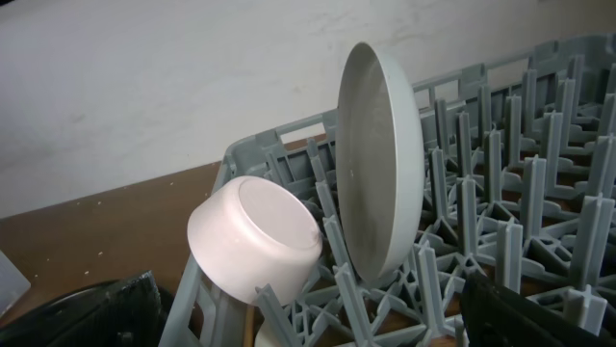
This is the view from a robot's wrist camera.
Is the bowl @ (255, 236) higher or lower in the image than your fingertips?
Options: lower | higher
higher
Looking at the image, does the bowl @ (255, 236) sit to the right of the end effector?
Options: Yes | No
No
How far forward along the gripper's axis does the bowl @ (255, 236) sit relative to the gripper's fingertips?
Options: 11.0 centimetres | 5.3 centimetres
11.0 centimetres
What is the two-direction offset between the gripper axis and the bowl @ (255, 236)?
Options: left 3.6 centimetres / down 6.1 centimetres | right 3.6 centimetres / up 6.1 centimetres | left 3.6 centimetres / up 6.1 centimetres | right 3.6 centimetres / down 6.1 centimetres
left 3.6 centimetres / down 6.1 centimetres
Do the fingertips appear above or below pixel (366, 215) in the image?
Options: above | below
below
